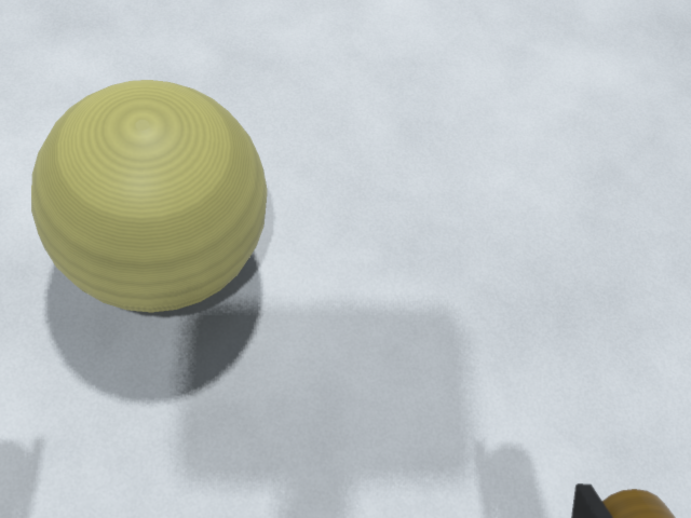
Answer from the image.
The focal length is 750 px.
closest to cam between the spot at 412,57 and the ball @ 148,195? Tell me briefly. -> Closer: the ball @ 148,195
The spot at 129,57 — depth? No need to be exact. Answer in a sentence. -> The depth is 24cm.
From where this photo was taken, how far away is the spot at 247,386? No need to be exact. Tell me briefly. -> About 19cm.
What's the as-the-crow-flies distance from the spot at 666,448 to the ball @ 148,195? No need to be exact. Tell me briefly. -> Looks like 15cm.
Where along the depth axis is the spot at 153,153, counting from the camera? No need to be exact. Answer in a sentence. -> It's 16cm away.
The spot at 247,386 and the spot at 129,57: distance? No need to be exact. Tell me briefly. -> Around 12cm, point to point.
